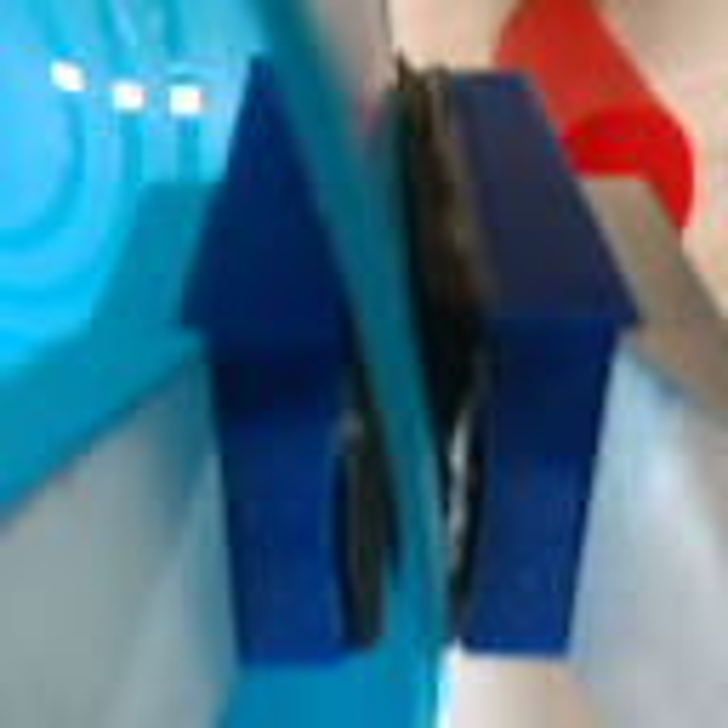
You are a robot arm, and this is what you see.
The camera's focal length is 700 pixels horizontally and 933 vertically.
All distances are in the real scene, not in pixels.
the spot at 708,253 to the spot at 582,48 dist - 15 cm.
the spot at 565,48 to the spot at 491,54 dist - 4 cm.
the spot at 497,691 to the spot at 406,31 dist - 27 cm.
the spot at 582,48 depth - 27 cm.
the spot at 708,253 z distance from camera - 37 cm.
